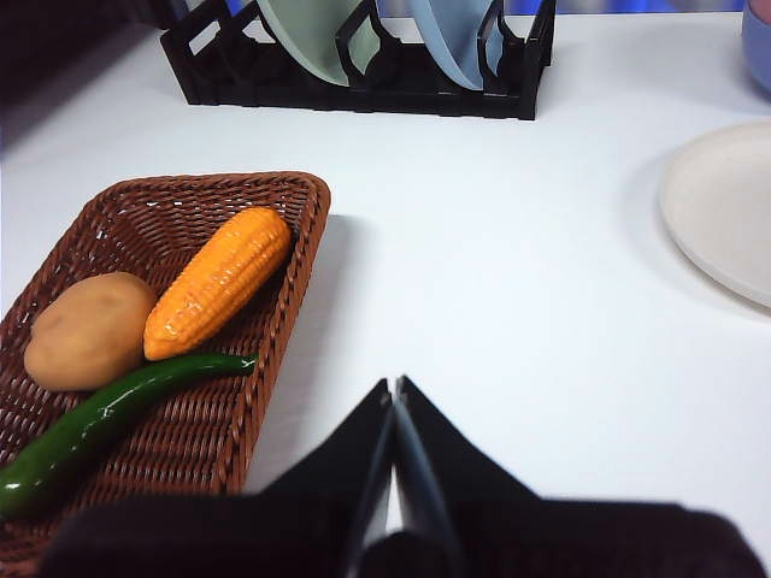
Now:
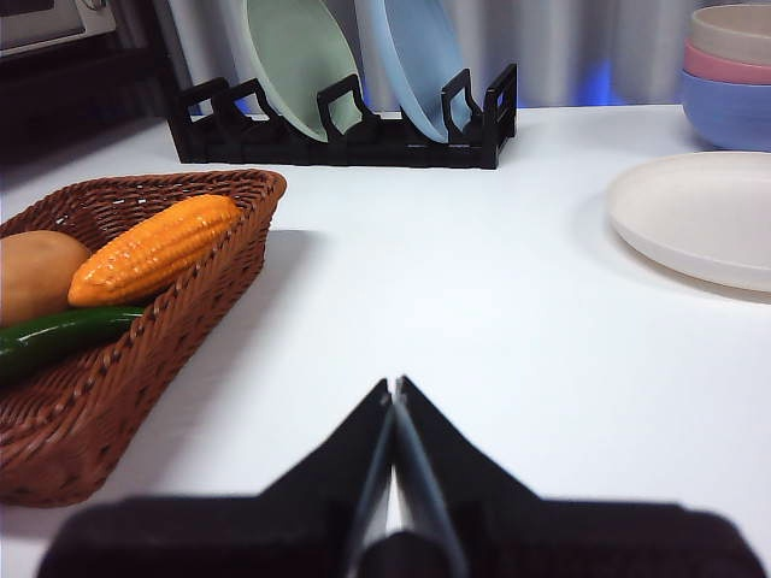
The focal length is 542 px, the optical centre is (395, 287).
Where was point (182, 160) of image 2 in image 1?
[190, 101]
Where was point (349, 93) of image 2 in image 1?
[367, 18]
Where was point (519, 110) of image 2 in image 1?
[553, 16]
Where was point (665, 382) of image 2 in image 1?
[716, 429]
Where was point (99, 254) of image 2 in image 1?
[165, 304]
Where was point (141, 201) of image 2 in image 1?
[177, 204]
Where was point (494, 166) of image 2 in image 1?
[532, 117]
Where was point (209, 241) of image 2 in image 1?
[263, 267]
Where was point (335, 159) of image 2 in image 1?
[357, 104]
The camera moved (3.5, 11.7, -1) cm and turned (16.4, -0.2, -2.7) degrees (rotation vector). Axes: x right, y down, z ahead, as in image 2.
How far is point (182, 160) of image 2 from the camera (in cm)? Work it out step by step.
Match in image 1: (190, 101)
Lens distortion: small
With the camera's turn undone = (190, 101) rotated by (-16.4, 0.2, 2.7) degrees = (208, 254)
Disparity in y = 254 - 160 = 94 px
Pixels from centre = 254 - 287 = -33 px
Depth = (focal length * move down - pixels from centre * move ahead) / disparity = (542 * 11.7 - (-33) * (-1)) / 94 = (6341.4 - 33) / 94 = 6308.4 / 94 = 67.1 cm
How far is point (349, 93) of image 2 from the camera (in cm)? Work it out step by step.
Match in image 1: (367, 18)
Lens distortion: small
With the camera's turn undone = (367, 18) rotated by (-16.4, 0.2, 2.7) degrees = (379, 191)
Disparity in y = 191 - 93 = 98 px
Pixels from centre = 191 - 287 = -96 px
Depth = (focal length * move down - pixels from centre * move ahead) / disparity = (542 * 11.7 - (-96) * (-1)) / 98 = (6341.4 - 96) / 98 = 6245.4 / 98 = 63.7 cm
